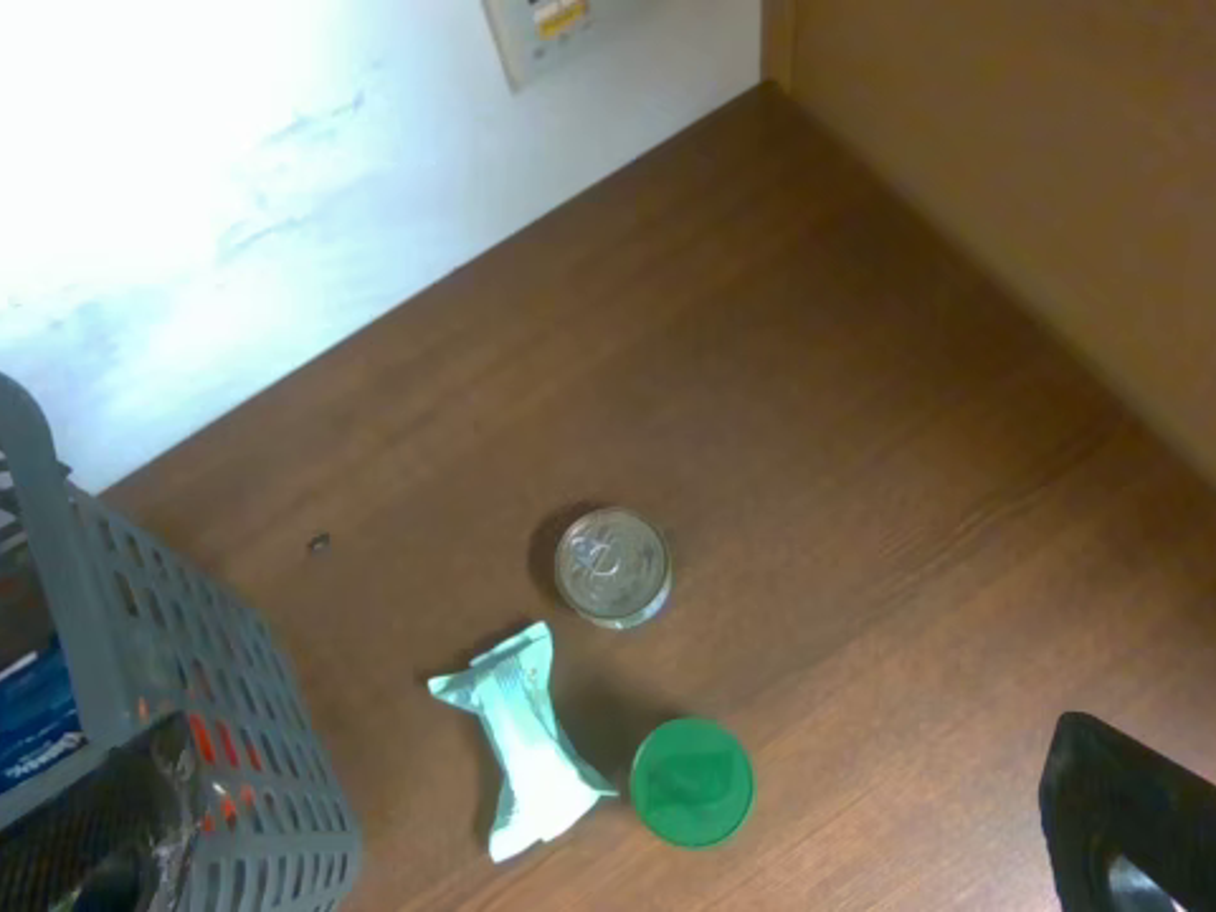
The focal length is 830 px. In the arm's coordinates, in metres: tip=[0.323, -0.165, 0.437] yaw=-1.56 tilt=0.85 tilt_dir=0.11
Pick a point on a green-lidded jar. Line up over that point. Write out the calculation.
Green-lidded jar: at (690, 771)
Spot straight below the gripper: (707, 800)
Offset right in the image: about -0.009 m
Offset up in the image: about 0.014 m
Image right, in the arm's axes = (cos(yaw), sin(yaw)) = (cos(-1.56), sin(-1.56)) = (0.011, -1.000)
Image up, in the arm's axes = (-sin(yaw), cos(yaw)) = (1.000, 0.011)
Move = offset right * image right + offset up * image up = -0.009 * (0.011, -1.000) + 0.014 * (1.000, 0.011) = (0.014, 0.009) m
Target = tip + move = (0.323, -0.165) + (0.014, 0.009) = (0.337, -0.156) m
Distance to move = sqrt(0.014^2 + 0.009^2) = 0.017 m
Lined up before the move (within 0.02 m)? 0.017 < 0.02, so yes
